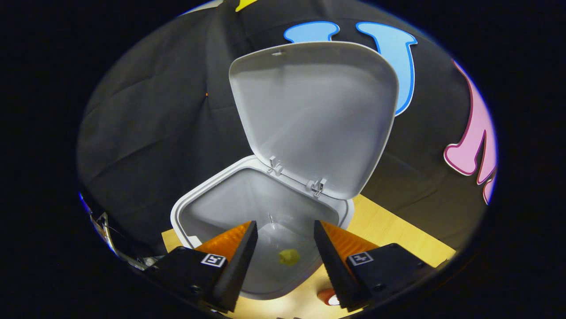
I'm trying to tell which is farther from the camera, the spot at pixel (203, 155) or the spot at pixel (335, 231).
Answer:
The spot at pixel (203, 155) is more distant.
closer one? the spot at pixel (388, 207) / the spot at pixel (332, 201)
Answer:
The closer one is the spot at pixel (332, 201).
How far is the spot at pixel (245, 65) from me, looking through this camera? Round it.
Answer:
Around 13cm.
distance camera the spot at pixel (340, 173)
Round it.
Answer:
16cm.
